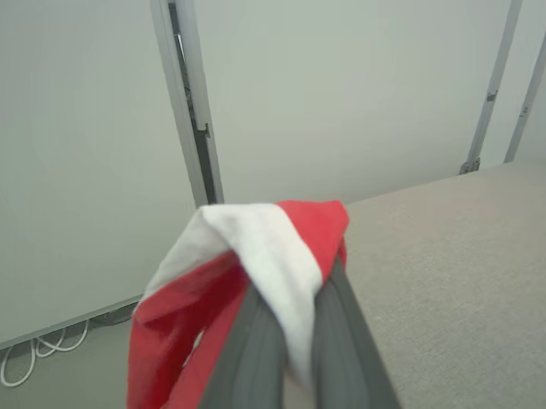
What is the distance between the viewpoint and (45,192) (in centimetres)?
57.9

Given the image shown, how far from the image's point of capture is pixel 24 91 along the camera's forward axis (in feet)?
1.625

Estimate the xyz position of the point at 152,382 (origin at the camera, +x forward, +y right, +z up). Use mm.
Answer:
(117, -50, -73)

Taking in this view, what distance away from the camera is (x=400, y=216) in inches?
19.81

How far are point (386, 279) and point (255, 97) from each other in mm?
495

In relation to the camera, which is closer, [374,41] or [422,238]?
[422,238]

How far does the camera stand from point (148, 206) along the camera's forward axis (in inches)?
26.60

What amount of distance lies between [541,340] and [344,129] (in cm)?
64.3

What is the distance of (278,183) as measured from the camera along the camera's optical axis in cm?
79.1

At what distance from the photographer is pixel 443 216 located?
48.4 cm

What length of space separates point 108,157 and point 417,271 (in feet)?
2.013

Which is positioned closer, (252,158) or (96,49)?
(96,49)

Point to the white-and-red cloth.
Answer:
[265, 245]

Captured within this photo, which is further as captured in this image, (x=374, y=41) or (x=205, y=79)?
(x=374, y=41)

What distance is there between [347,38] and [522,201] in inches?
21.42

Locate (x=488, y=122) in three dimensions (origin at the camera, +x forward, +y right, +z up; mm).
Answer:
(1022, 876, 335)

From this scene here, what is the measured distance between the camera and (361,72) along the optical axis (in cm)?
71.6

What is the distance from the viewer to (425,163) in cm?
99.3
